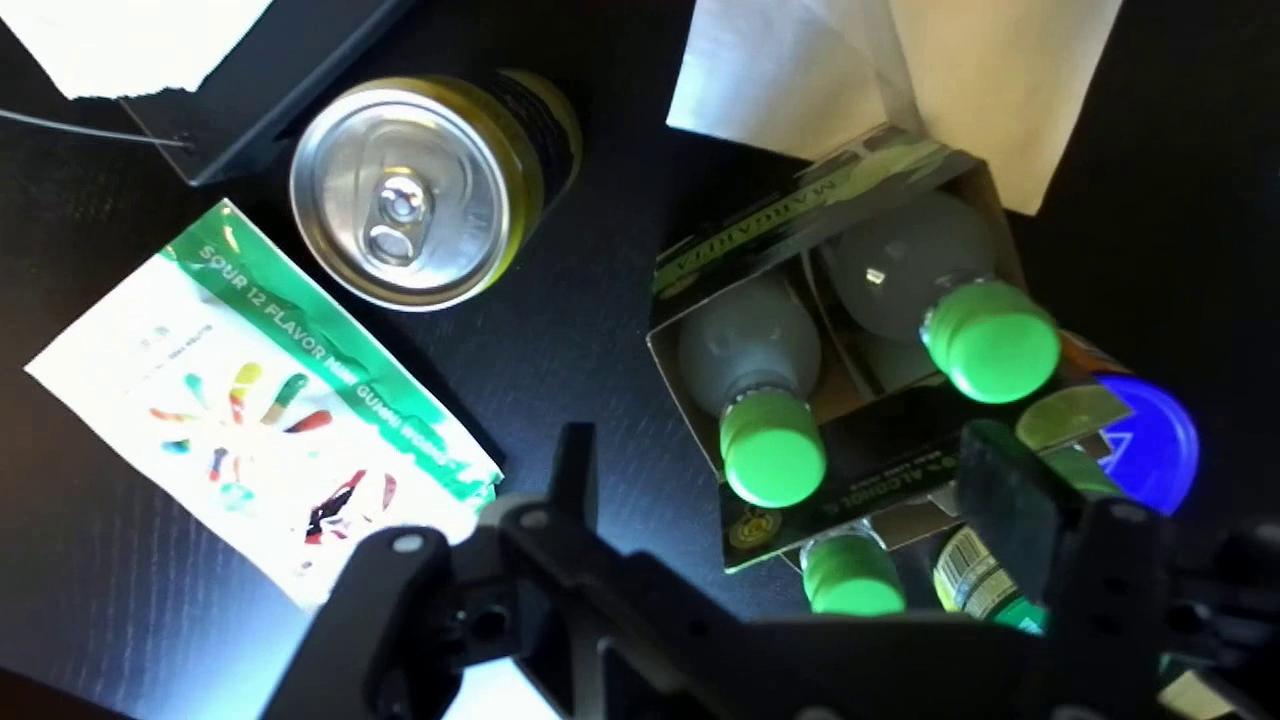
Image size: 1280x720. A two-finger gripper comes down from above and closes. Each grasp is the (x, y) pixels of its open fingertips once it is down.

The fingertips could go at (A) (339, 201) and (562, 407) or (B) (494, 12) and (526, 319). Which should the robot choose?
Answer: B

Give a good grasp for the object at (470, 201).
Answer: [[354, 51], [518, 297]]

